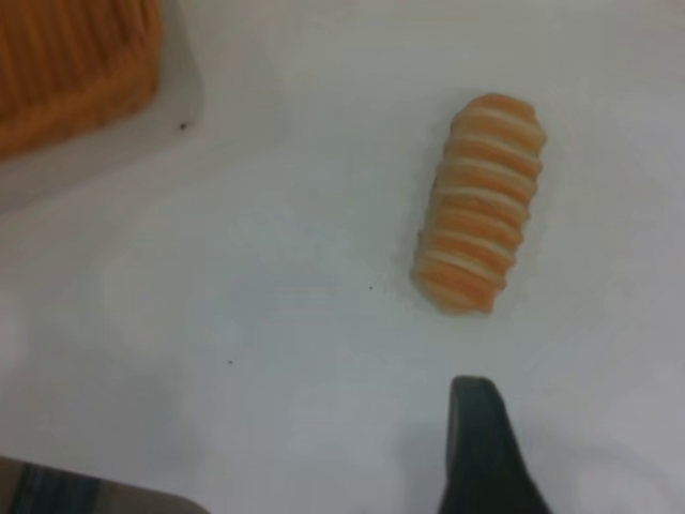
Carrying the bread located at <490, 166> to the basket located at <79, 59> means a horizontal move to the left in the frame.
The answer for where the basket located at <79, 59> is vertically in the image relative to the bread is up.
